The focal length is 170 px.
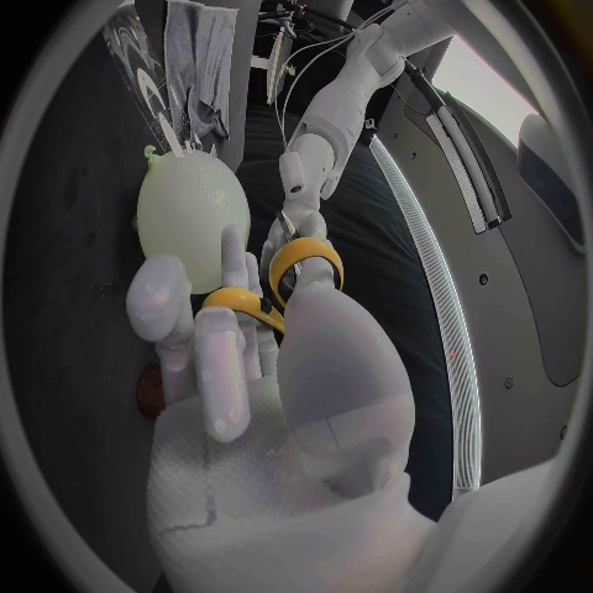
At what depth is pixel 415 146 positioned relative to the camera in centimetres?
137.6

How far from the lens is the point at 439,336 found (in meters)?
1.14

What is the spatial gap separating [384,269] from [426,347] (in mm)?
627

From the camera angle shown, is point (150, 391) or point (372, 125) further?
point (372, 125)

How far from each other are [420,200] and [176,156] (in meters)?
2.12

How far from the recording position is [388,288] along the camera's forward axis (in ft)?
3.83

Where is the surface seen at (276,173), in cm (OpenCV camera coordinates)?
(-13.0, -78.9, 120.6)

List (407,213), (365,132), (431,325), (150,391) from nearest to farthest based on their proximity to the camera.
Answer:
(150,391) → (431,325) → (407,213) → (365,132)

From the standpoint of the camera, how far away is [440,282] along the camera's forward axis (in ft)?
3.98

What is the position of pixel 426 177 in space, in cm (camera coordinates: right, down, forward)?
(146.9, -104.0, 129.3)

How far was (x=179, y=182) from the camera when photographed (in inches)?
5.29

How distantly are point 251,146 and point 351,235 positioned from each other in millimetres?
1117

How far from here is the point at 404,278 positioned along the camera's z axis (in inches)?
49.86

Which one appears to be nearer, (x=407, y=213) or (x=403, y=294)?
(x=403, y=294)

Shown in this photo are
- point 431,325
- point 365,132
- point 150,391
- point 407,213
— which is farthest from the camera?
point 365,132

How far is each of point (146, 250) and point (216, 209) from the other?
3.96 inches

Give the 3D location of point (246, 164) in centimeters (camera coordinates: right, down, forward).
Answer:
(-37.2, -85.3, 117.0)

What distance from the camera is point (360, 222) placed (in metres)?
1.33

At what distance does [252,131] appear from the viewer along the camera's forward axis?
140.9 cm

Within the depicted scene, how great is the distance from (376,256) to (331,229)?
16.43 inches

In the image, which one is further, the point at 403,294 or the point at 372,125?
the point at 372,125

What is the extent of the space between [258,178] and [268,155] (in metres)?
0.34

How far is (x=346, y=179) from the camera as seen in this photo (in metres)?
1.52
